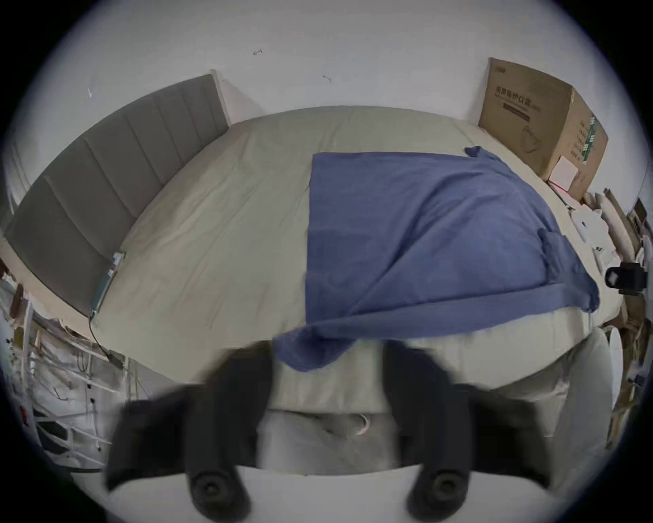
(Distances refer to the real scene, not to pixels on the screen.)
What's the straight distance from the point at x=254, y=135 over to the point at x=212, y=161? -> About 19.7 cm
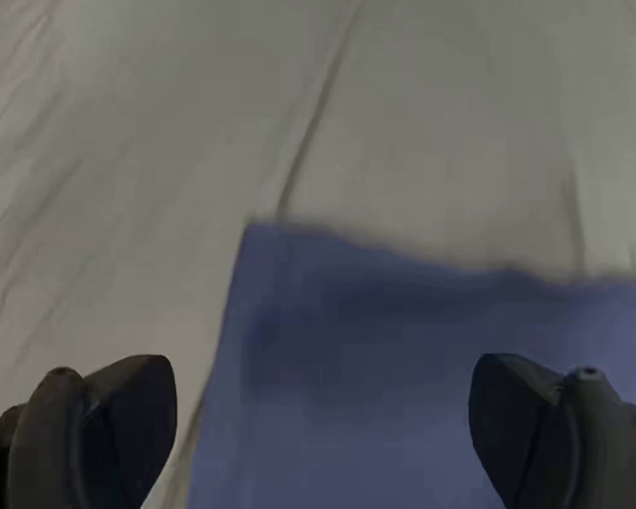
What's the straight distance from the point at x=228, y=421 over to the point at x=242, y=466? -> About 1.9 cm
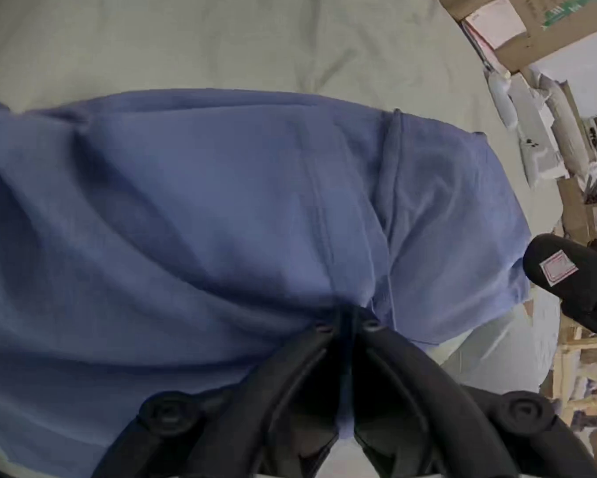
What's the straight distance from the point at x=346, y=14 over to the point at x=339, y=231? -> About 21.6 cm
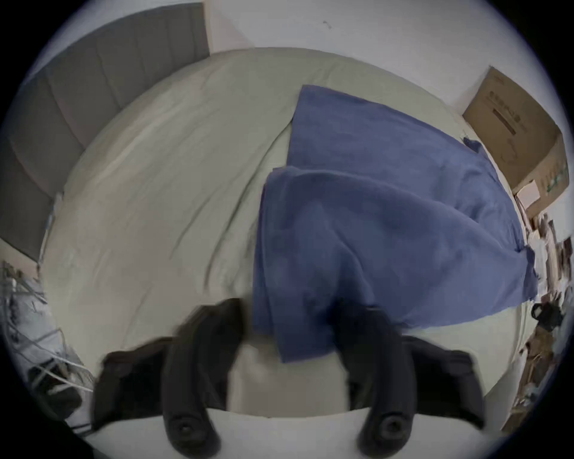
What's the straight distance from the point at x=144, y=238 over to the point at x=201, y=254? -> About 6.4 cm
